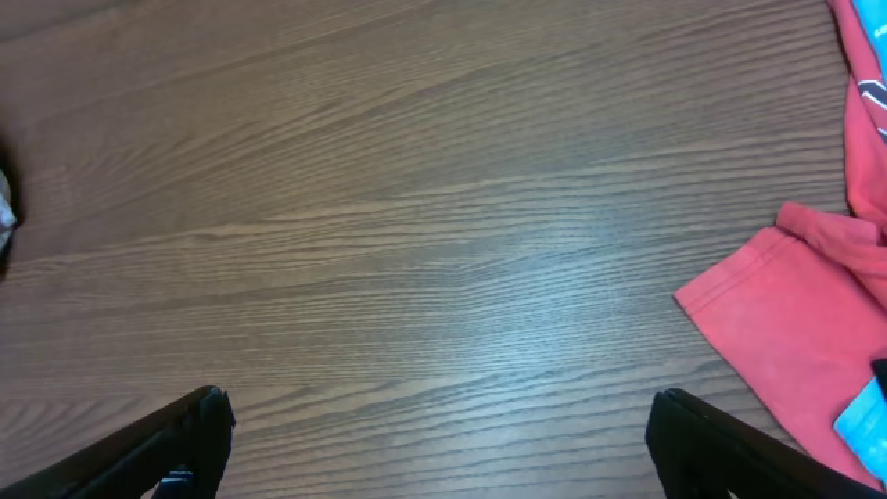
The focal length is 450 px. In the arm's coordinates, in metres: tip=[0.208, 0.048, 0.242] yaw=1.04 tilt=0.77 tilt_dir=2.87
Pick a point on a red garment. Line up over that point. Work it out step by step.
Red garment: at (786, 305)
Spot straight below the gripper: (524, 397)
Error right in the picture ~ 0.176 m
Error up in the picture ~ 0.059 m
Picture right, in the arm's axes = (cos(yaw), sin(yaw)) = (cos(1.04), sin(1.04)) = (0.506, 0.862)
Picture up, in the arm's axes = (-sin(yaw), cos(yaw)) = (-0.862, 0.506)
Move = error right * picture right + error up * picture up = 0.176 * (0.506, 0.862) + 0.059 * (-0.862, 0.506) = (0.038, 0.182) m
Target = tip + move = (0.208, 0.048) + (0.038, 0.182) = (0.246, 0.230) m
Length of the move = sqrt(0.038**2 + 0.182**2) = 0.186 m
Lined up before the move (within 0.02 m)? 0.186 >= 0.02, so no
